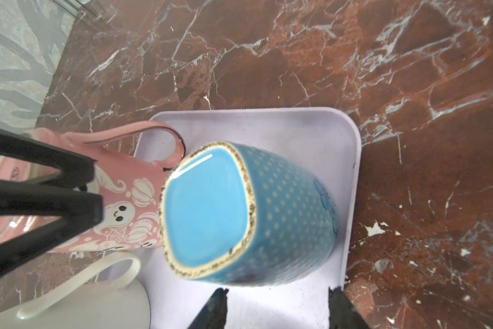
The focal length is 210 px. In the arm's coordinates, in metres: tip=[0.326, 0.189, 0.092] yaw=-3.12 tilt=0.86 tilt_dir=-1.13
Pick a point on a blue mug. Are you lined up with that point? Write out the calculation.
Blue mug: pixel (210, 209)
Spot straight below the gripper: (316, 276)
Offset right in the image ≈ -0.015 m
Offset up in the image ≈ 0.034 m
Image right, in the arm's axes = (cos(yaw), sin(yaw)) = (cos(-3.12), sin(-3.12)) = (-1.000, -0.022)
Image up, in the arm's axes = (-sin(yaw), cos(yaw)) = (0.022, -1.000)
Move = offset right × image right + offset up × image up = -0.015 × (-1.000, -0.022) + 0.034 × (0.022, -1.000) = (0.016, -0.034) m
Goal = tip + move = (0.326, 0.189) + (0.016, -0.034) = (0.342, 0.155) m
Length of the move = √(0.016² + (-0.034)²) = 0.038 m
Lined up (within 0.02 m)? 0.038 ≥ 0.02, so no
